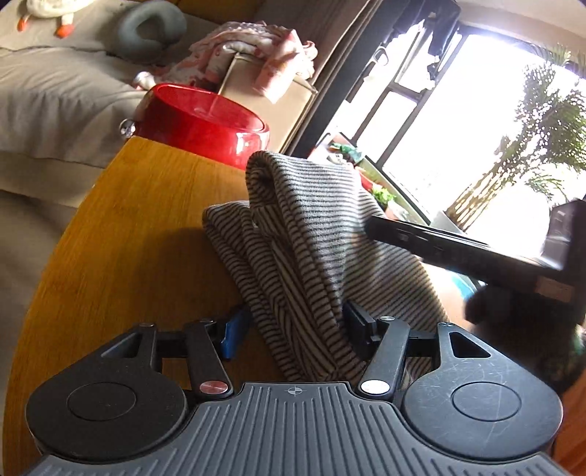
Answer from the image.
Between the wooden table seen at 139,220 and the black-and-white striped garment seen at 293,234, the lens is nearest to the black-and-white striped garment.
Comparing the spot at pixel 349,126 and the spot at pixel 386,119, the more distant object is the spot at pixel 349,126.
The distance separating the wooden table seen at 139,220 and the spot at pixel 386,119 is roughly 3452 millimeters.
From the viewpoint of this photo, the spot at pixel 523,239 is 1487 millimeters away.
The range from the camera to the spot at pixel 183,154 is 287 millimeters.
